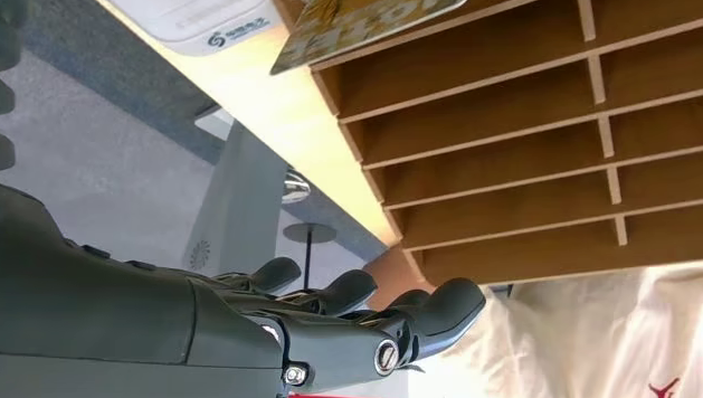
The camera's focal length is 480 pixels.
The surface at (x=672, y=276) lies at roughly 0.695 metres from the camera.
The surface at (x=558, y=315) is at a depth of 0.692 metres.
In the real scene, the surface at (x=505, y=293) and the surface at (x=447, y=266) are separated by 0.519 metres, point to point.
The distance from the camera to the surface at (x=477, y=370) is 0.622 metres.
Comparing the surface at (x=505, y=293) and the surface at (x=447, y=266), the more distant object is the surface at (x=505, y=293).
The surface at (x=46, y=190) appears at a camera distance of 1.974 metres.
